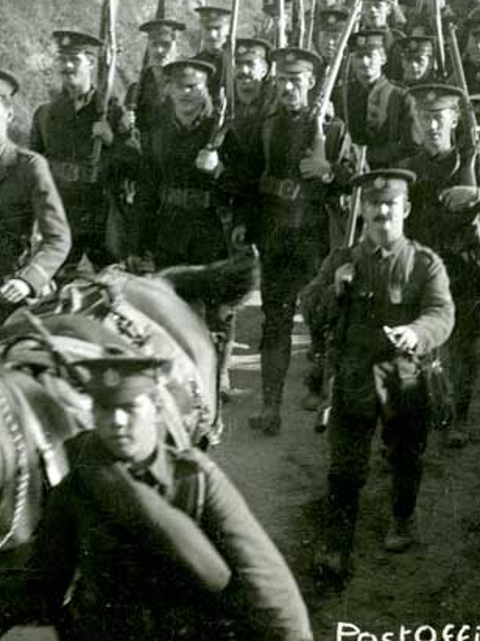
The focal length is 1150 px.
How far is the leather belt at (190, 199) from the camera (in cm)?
759.8
